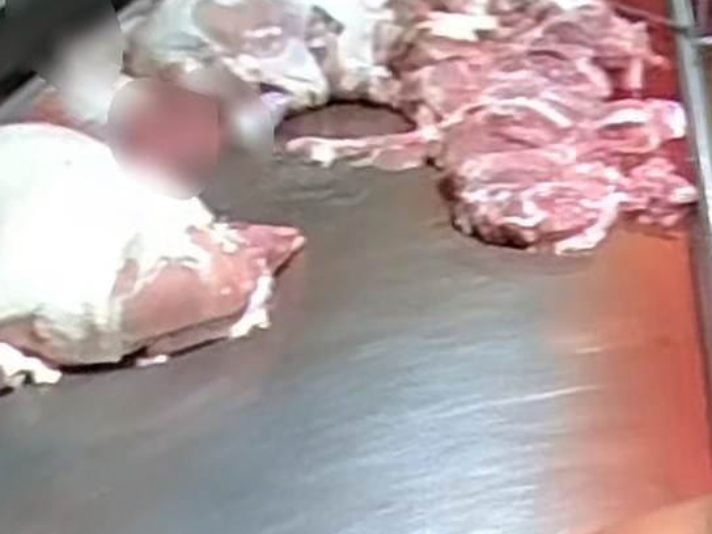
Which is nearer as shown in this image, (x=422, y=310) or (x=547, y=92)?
(x=422, y=310)

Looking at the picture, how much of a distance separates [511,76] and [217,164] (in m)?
0.435

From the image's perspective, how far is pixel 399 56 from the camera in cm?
156.0

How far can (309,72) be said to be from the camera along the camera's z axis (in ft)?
5.049

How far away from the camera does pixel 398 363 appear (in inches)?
40.55

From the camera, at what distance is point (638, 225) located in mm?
1209

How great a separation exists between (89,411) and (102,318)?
9.2 centimetres

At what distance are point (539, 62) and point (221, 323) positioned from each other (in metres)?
0.695

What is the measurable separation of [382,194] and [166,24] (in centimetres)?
42.5

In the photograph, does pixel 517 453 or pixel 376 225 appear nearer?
pixel 517 453

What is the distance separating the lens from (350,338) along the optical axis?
1.080m

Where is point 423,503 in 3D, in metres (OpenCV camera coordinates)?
(0.055, 0.194, 0.852)

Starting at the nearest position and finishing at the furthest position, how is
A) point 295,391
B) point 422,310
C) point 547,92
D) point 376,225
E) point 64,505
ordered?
point 64,505 < point 295,391 < point 422,310 < point 376,225 < point 547,92

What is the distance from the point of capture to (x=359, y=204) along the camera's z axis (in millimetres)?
1335

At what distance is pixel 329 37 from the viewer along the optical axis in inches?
62.01

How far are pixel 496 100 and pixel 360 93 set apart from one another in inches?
9.07

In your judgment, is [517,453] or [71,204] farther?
[71,204]

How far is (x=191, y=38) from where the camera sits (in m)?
1.457

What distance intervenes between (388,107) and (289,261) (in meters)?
0.436

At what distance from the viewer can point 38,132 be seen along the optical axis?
1.189 metres

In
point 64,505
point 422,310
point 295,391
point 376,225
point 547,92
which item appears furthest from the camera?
point 547,92

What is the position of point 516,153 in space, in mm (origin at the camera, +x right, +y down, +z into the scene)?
(196, -138, 1269)

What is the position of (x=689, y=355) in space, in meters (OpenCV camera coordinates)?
(0.314, 0.083, 0.980)
